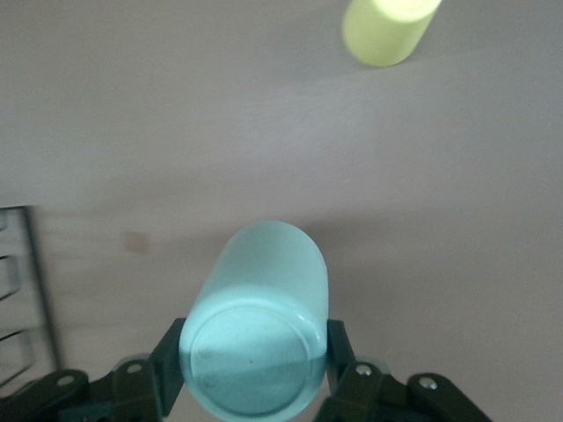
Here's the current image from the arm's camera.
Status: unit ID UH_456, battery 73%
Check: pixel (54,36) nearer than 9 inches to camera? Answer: Nope
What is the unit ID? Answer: The unit ID is UH_456.
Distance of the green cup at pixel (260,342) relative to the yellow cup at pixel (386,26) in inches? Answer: 10.0 inches
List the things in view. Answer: In view are a light blue cup, a yellow-green cup, a black wire rack, black gripper fingers and a pale surface.
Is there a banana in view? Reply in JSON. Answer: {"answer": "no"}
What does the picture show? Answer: A black gripper is around a light blue cup above a pale surface, with another cup and a black wire rack near the edges.
